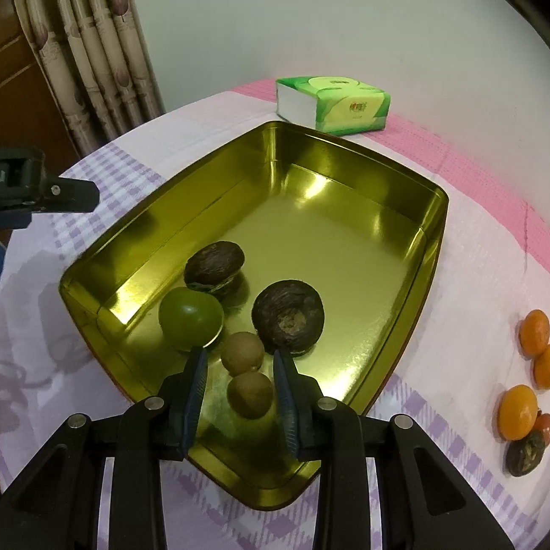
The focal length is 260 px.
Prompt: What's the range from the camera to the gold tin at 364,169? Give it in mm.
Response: Around 188 millimetres.

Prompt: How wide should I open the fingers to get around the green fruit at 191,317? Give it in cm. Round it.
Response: Around 4 centimetres.

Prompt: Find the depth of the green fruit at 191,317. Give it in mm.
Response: Around 135 millimetres.

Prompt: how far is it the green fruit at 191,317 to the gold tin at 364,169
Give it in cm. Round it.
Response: Around 18 centimetres.

